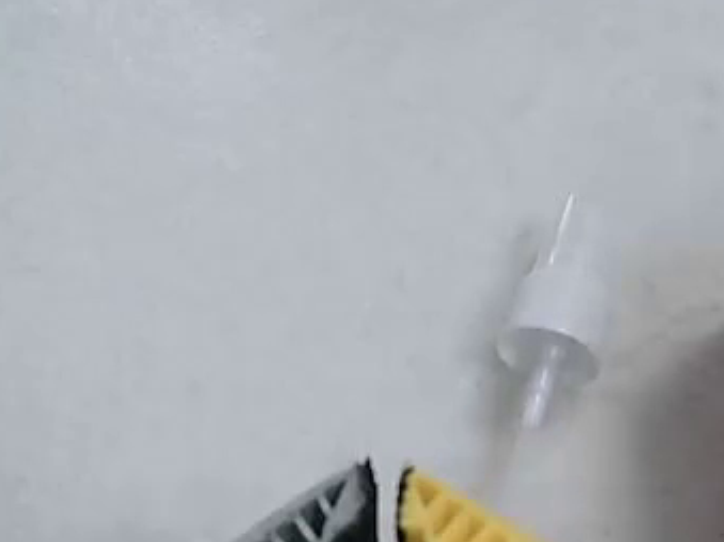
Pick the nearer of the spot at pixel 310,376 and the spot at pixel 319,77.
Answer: The spot at pixel 310,376 is closest.
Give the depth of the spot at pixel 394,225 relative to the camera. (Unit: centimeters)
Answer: Its depth is about 26.0 centimetres.
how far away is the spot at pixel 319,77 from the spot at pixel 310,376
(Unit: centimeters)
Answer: About 10.5 centimetres, straight-line.
